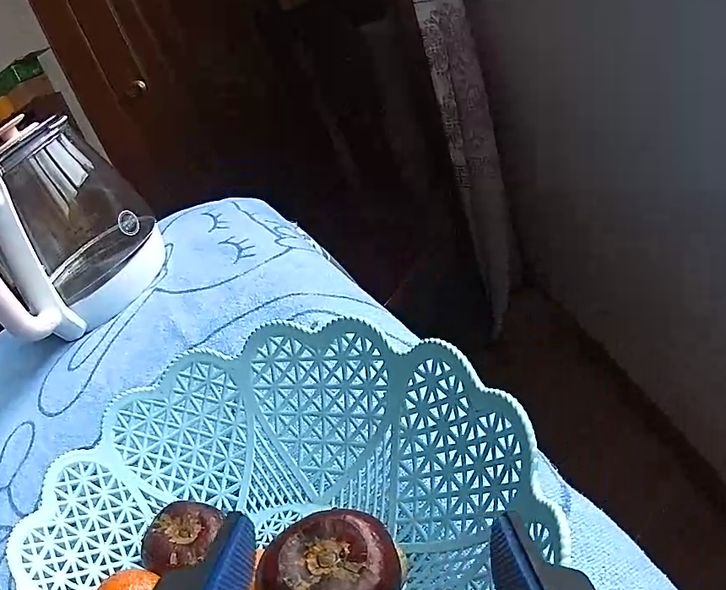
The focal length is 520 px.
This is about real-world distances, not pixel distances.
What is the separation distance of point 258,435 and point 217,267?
0.226m

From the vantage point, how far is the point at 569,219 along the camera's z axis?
2.991 feet

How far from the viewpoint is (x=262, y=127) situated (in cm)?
181.6

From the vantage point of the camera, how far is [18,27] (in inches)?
54.29

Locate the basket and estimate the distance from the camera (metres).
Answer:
(341, 389), 0.210 metres

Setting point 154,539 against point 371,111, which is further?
point 371,111

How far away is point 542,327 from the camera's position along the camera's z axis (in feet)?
3.838

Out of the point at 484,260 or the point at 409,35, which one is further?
the point at 484,260

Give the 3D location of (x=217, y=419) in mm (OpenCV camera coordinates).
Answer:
(-67, 55, 225)

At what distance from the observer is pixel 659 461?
2.677ft

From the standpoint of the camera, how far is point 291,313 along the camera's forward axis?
0.317m

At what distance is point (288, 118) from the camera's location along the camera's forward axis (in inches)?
71.75

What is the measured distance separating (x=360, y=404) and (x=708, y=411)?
730 mm

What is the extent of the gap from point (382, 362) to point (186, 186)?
1822 millimetres

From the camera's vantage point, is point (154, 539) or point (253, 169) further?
point (253, 169)

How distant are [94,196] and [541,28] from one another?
692mm

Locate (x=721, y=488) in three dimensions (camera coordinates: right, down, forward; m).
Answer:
(0.609, 0.295, 0.675)

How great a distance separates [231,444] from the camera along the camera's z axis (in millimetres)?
222
